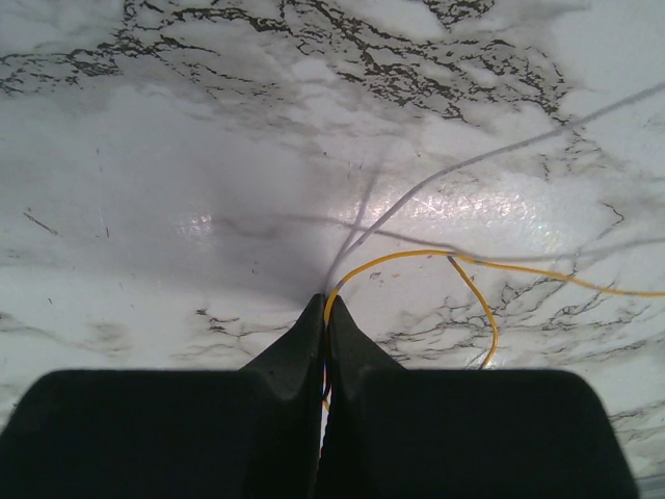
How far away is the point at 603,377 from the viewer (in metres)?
0.218

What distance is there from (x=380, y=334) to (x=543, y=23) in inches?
4.62

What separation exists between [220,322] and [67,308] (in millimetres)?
50

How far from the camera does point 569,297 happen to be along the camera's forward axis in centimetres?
17.2

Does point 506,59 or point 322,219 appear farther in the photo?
point 322,219

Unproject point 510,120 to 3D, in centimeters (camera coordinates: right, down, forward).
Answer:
(5.2, -3.8, 11.8)

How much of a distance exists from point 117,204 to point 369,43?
81 mm

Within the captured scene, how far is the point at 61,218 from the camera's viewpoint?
11.5 centimetres

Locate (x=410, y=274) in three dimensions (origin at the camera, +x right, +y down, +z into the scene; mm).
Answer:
(29, 9, 149)

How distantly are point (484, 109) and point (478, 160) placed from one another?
0.016m

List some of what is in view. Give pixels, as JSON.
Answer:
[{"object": "thin yellow wire", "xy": [416, 253]}]

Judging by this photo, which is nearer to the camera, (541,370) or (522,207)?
(541,370)

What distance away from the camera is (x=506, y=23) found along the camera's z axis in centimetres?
10.2

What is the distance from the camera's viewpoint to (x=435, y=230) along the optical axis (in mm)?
138

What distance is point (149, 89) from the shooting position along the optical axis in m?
0.098

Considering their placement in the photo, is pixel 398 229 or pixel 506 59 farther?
pixel 398 229

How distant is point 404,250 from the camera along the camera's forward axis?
0.142m

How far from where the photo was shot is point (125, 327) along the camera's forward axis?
14.3 cm
